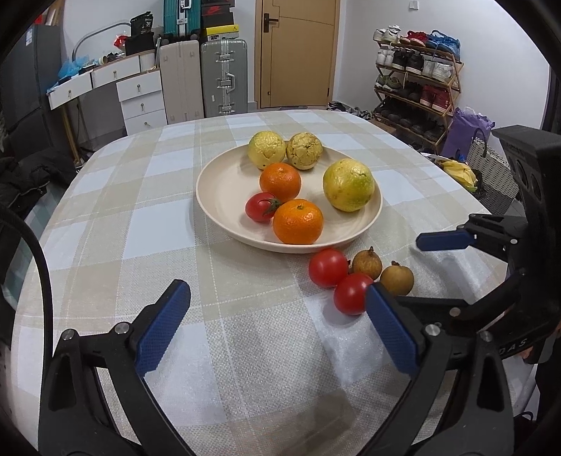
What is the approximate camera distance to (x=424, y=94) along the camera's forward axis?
1.182m

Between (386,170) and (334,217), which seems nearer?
(334,217)

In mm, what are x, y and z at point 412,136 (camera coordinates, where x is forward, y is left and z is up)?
(1498, -1121, 756)

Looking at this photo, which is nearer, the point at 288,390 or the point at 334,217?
the point at 288,390

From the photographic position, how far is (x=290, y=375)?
13.2cm

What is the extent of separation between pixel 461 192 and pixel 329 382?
41.1cm

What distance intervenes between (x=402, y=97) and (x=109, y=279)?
2042 millimetres

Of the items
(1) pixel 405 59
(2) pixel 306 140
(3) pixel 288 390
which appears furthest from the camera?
(1) pixel 405 59

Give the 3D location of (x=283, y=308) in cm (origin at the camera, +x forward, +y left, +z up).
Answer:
(17.1, -0.3, -6.6)

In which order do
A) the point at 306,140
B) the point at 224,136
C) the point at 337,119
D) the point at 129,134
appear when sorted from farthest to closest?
the point at 129,134 > the point at 337,119 > the point at 224,136 > the point at 306,140

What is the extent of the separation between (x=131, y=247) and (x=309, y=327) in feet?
0.661

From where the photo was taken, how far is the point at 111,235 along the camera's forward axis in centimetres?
21.2

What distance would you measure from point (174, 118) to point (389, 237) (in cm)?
200.7

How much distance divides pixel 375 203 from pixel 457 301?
0.167 metres

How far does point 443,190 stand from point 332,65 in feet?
8.847

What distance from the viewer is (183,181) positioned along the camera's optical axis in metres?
0.298

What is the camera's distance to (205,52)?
4.248ft

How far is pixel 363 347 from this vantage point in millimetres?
145

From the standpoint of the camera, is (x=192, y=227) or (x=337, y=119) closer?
(x=192, y=227)

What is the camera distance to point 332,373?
132 mm

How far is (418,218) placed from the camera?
25.3 cm

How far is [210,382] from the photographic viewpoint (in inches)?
4.84

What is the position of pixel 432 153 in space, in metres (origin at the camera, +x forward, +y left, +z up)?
(1.387, -1.227, 0.589)
